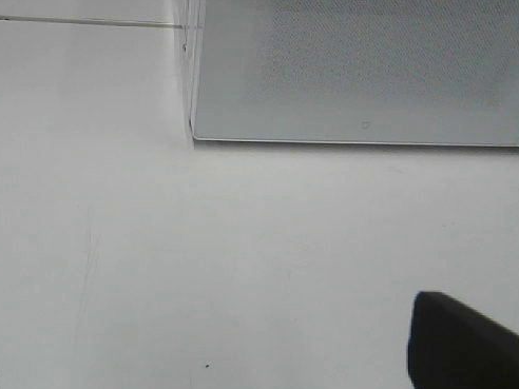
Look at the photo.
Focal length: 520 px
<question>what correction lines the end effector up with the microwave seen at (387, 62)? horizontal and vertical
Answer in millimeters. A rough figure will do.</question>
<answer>150 millimetres to the right / 35 millimetres up</answer>
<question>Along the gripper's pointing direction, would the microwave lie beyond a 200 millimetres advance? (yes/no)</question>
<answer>Yes</answer>
